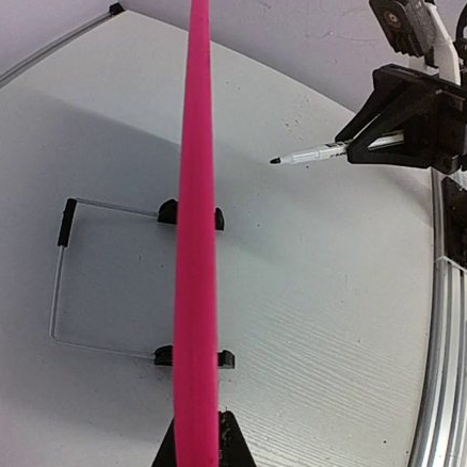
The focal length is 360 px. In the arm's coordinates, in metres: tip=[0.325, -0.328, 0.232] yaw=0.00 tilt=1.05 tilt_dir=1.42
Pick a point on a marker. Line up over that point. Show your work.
Marker: at (336, 149)
Spot straight below the gripper: (145, 442)
Error right in the image: about 0.100 m
Error up in the image: about 0.174 m
Image right, in the arm's axes = (cos(yaw), sin(yaw)) = (cos(0.00), sin(0.00)) = (1.000, 0.000)
Image up, in the arm's axes = (-sin(yaw), cos(yaw)) = (0.000, 1.000)
Move = error right * image right + error up * image up = 0.100 * (1.000, 0.000) + 0.174 * (0.000, 1.000) = (0.100, 0.174) m
New position = tip + move = (0.325, -0.328) + (0.100, 0.174) = (0.425, -0.154) m
Distance to move = sqrt(0.100^2 + 0.174^2) = 0.201 m
Lined up to begin with (within 0.02 m)? 0.201 >= 0.02, so no
